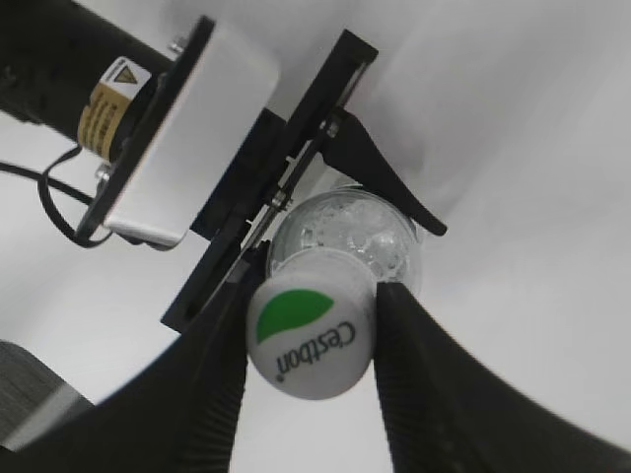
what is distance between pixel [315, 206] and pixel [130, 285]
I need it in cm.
I get 20.8 centimetres.
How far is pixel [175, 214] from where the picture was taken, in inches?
Its depth is about 5.6 inches.
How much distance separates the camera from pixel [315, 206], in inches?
Approximately 7.1 inches.
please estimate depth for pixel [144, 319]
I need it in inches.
It's 13.3 inches away.
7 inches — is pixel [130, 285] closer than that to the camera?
No
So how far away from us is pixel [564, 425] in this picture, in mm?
That's 66 millimetres.
